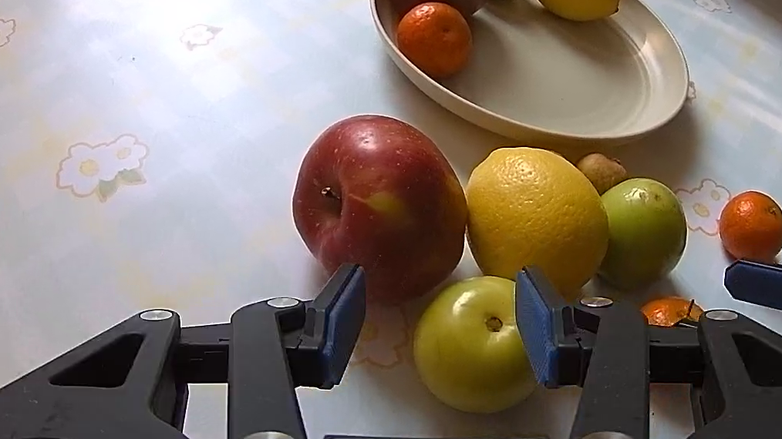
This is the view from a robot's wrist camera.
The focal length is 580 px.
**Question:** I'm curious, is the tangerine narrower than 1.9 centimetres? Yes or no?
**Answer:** No

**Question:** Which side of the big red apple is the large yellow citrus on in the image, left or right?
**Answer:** Right

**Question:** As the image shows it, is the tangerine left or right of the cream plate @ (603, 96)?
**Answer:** Left

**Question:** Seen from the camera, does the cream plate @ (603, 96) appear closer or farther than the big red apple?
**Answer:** Farther

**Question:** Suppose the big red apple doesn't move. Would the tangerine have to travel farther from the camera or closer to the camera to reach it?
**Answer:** Closer

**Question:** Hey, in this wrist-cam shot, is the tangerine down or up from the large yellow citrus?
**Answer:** Up

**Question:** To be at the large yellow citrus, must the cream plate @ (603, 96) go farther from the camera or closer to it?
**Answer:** Closer

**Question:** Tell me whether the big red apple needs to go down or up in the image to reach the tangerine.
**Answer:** Up

